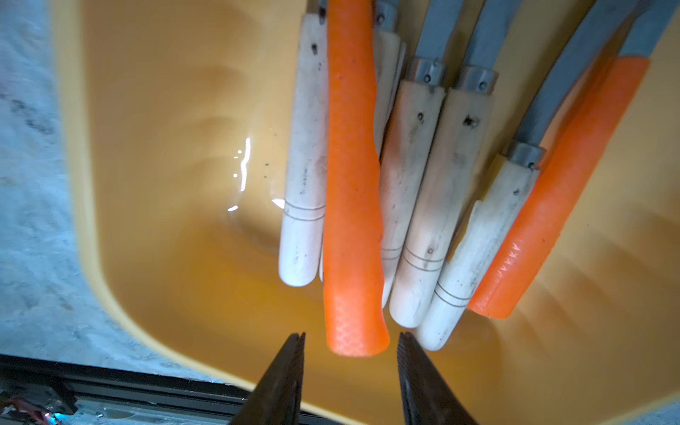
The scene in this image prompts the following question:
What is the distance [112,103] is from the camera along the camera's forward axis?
68mm

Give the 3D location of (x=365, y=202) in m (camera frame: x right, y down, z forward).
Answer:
(0.008, -0.003, 0.100)

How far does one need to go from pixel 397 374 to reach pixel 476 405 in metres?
0.06

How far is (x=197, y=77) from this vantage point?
0.296ft

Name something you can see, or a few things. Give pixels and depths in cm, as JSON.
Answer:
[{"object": "top sickle", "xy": [352, 183], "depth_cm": 9.7}, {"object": "yellow-orange tray", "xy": [147, 221], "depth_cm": 9.9}]

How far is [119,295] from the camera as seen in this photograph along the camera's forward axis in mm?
102

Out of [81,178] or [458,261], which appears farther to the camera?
[458,261]

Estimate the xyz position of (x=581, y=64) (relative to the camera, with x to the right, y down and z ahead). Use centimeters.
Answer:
(10.0, -5.8, 10.1)

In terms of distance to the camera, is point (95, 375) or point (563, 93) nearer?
point (563, 93)

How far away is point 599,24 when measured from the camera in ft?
0.31

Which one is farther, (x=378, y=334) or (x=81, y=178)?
(x=378, y=334)

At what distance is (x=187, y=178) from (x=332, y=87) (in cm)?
7.7

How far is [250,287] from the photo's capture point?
0.16 m

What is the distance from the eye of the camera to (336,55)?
8.9 cm

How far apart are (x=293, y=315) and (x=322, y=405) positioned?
50 millimetres

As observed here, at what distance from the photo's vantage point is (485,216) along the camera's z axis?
0.13 m

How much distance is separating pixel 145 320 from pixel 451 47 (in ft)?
0.59

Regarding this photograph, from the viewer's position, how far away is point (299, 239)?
5.29 inches
